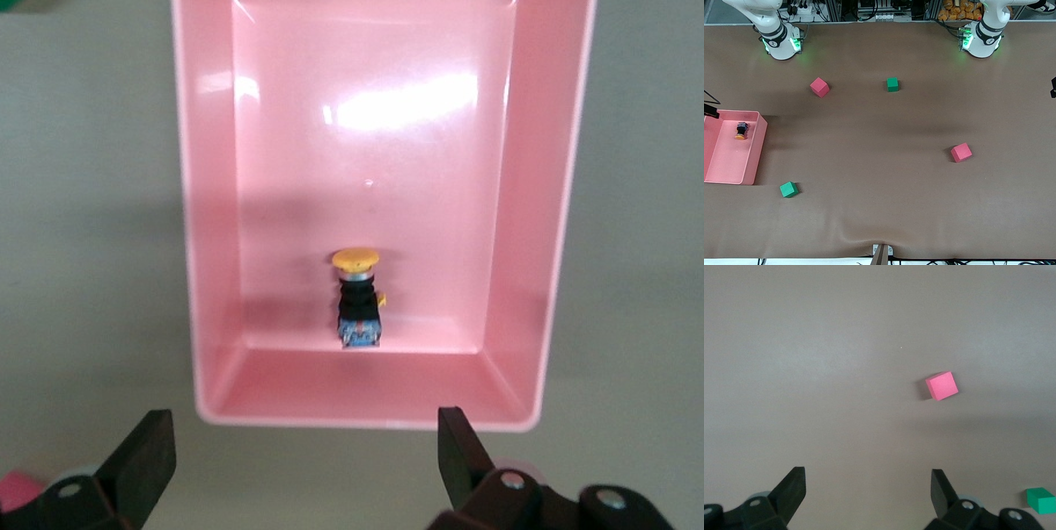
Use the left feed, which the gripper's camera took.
Should the hand be moved left or right to match up with the button near (357, 298)? Use a full sentence.
=> From the hand's current position, the button near (357, 298) is to the right.
Given the gripper's current pointing direction, how far ahead of the fingertips is the tray near (211, 262)? I need it in mm. No need to be exact. Use a full sentence.
=> The fingertips would come level with the tray near (211, 262) after a forward move of 171 mm.
how do i move the hand so it points straight at the tray near (211, 262), left/right and up/down
I need it in mm. No need to be exact. Use a full sentence.
=> Depth aside, aligning with the tray near (211, 262) needs a move of 78 mm left and 34 mm up.
How far past the fingertips, in the pointing direction, is the button near (357, 298)? I need it in mm. No need to be exact. Use a full sentence.
=> Looking down the gripper's axis, the fingertips are behind the button near (357, 298) by 205 mm.
